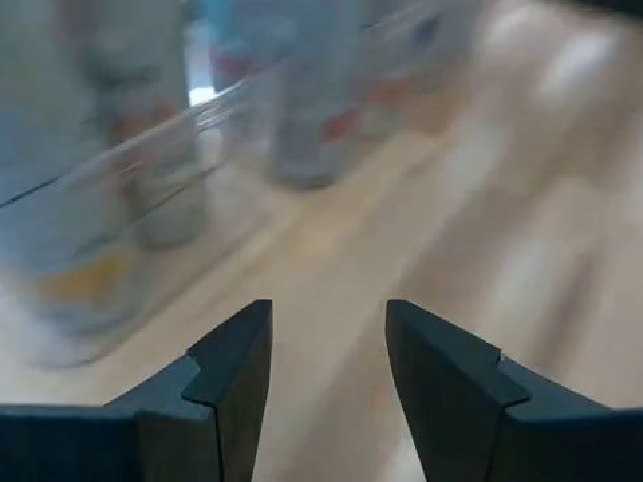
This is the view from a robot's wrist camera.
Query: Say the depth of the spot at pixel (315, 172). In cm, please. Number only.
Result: 28.3
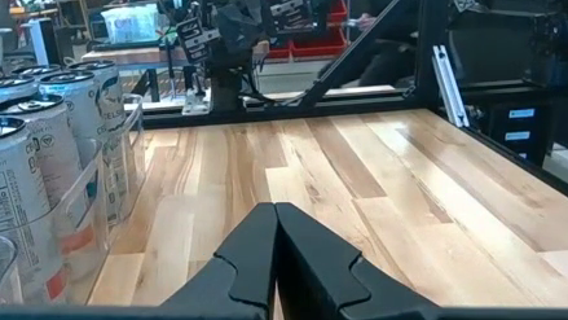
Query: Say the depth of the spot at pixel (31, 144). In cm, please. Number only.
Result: 26.7
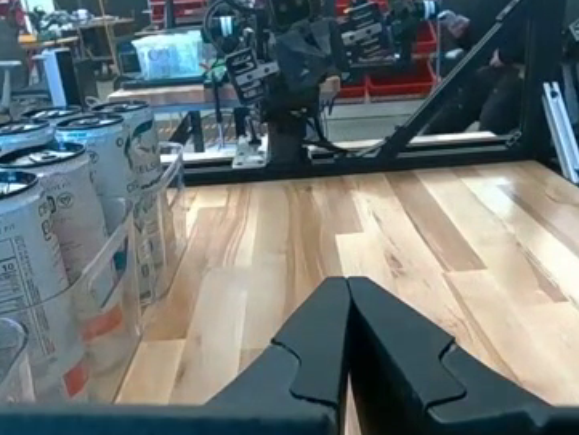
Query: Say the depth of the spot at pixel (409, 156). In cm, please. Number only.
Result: 75.5
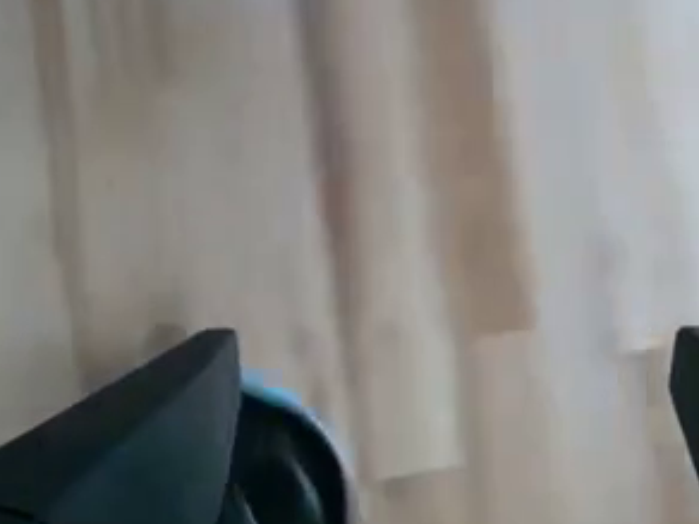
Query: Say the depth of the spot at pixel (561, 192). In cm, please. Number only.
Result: 34.3
